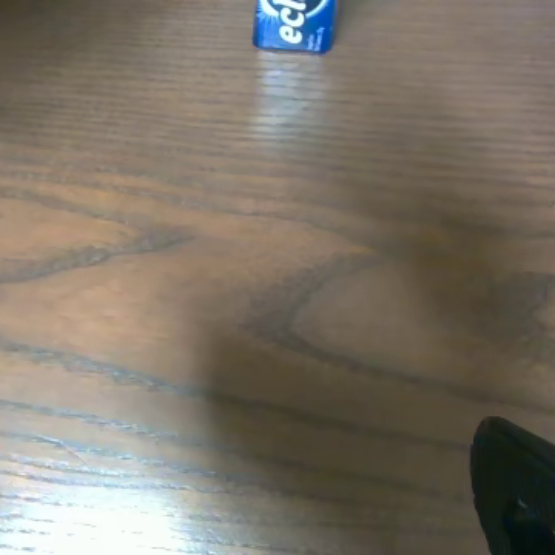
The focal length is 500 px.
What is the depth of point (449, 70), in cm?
23.7
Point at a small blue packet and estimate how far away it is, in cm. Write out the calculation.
Position in the image: (307, 30)
Edges: (255, 26), (333, 26)
Span in pixels = 333 - 255 = 78 px
True span: about 3.7 cm
Depth = focal length * true span / span in pixels = 500 * 3.7 / 78 = 23.7 cm
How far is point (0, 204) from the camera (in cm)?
22.7
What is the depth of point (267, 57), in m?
0.246
